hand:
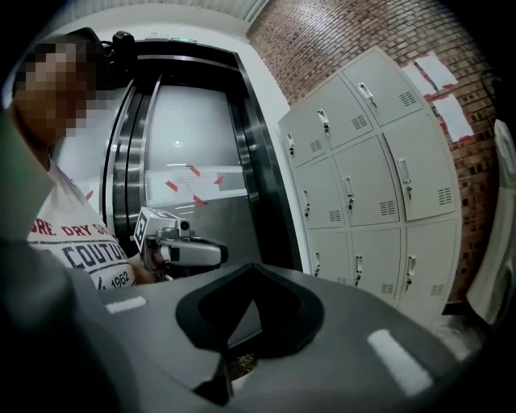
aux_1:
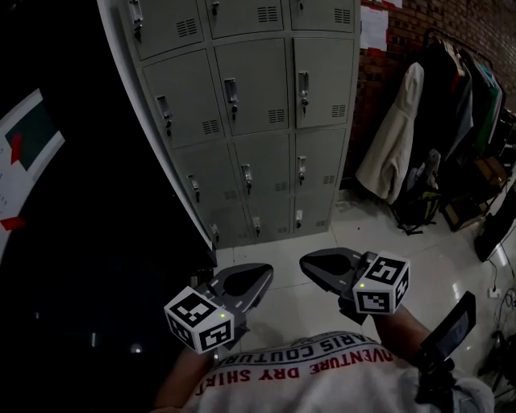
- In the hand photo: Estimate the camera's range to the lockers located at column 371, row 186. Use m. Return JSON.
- {"result_m": 0.472}
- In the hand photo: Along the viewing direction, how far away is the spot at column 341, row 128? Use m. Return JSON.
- {"result_m": 0.535}
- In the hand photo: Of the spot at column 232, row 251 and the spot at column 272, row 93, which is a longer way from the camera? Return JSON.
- {"result": "spot at column 272, row 93"}
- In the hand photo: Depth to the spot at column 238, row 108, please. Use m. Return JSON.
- {"result_m": 1.014}
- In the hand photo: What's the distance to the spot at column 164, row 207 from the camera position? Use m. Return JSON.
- {"result_m": 0.615}
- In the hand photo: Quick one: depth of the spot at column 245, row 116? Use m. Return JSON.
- {"result_m": 0.954}
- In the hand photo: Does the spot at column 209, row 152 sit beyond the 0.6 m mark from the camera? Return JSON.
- {"result": true}
